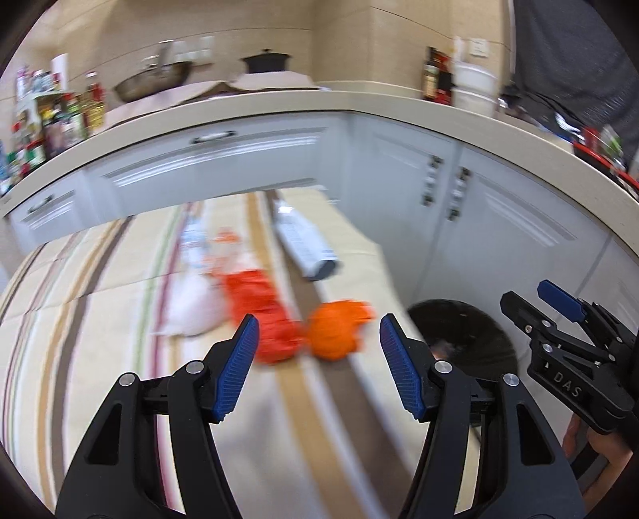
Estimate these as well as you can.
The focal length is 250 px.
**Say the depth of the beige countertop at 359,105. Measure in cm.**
The depth is 59.4 cm.

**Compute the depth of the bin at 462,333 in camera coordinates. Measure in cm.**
I'd estimate 45.1 cm.

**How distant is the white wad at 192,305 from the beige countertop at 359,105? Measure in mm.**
Approximately 661 mm.

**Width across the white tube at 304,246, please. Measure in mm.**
Something like 41 mm.

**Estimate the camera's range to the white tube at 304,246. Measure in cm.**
Maybe 25.7 cm.

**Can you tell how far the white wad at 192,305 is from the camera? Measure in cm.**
Looks like 17.7 cm.

